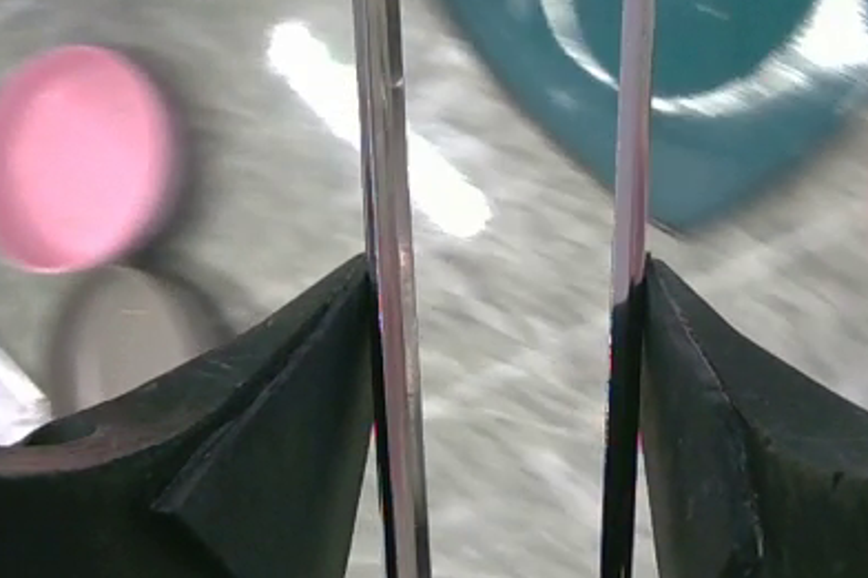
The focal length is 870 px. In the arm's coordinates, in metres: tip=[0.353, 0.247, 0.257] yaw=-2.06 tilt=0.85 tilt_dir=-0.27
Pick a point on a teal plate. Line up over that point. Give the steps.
Teal plate: at (778, 36)
Going straight down, the gripper lands at: (656, 185)
Error right in the picture ≈ 0.048 m
Error up in the picture ≈ 0.061 m
Picture right, in the arm's axes = (cos(yaw), sin(yaw)) = (cos(-2.06), sin(-2.06)) = (-0.470, -0.883)
Picture up, in the arm's axes = (-sin(yaw), cos(yaw)) = (0.883, -0.470)
Move = error right × picture right + error up × picture up = 0.048 × (-0.470, -0.883) + 0.061 × (0.883, -0.470) = (0.031, -0.071) m
Target = tip + move = (0.353, 0.247) + (0.031, -0.071) = (0.384, 0.176) m
Distance to move = √(0.031² + (-0.071)²) = 0.077 m
Lined up before moving (within 0.02 m)? 0.077 ≥ 0.02, so no
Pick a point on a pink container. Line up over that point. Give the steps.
Pink container: at (69, 169)
Going straight down, the gripper lands at: (656, 185)
Error right in the picture ≈ -0.299 m
Error up in the picture ≈ 0.003 m
Picture right, in the arm's axes = (cos(yaw), sin(yaw)) = (cos(-2.06), sin(-2.06)) = (-0.470, -0.883)
Picture up, in the arm's axes = (-sin(yaw), cos(yaw)) = (0.883, -0.470)
Move = error right × picture right + error up × picture up = -0.299 × (-0.470, -0.883) + 0.003 × (0.883, -0.470) = (0.143, 0.263) m
Target = tip + move = (0.353, 0.247) + (0.143, 0.263) = (0.496, 0.510) m
Distance to move = √(0.143² + 0.263²) = 0.299 m
Lined up before moving (within 0.02 m)? 0.299 ≥ 0.02, so no
